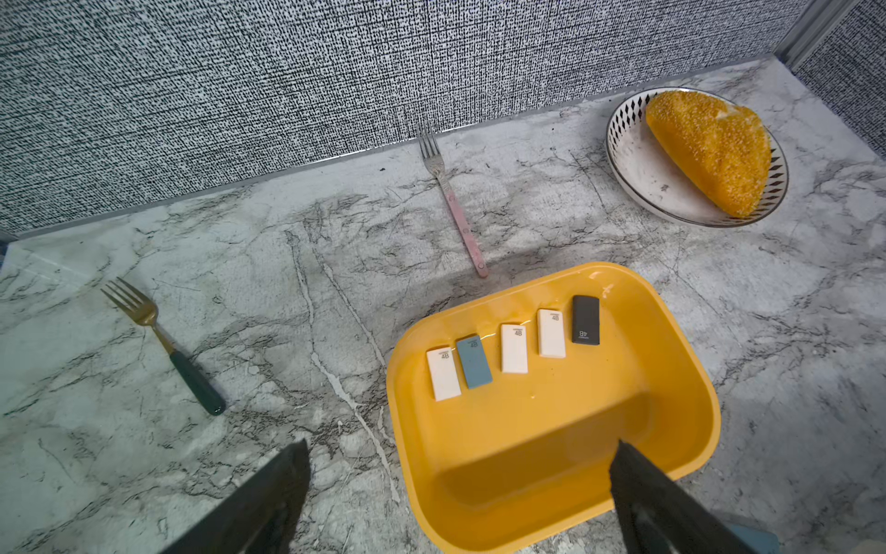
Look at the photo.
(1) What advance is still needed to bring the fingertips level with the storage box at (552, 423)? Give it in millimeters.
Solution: About 138 millimeters along the axis.
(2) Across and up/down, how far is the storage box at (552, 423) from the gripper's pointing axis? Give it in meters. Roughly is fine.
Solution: The gripper should go 0.09 meters to the right and 0.15 meters down.
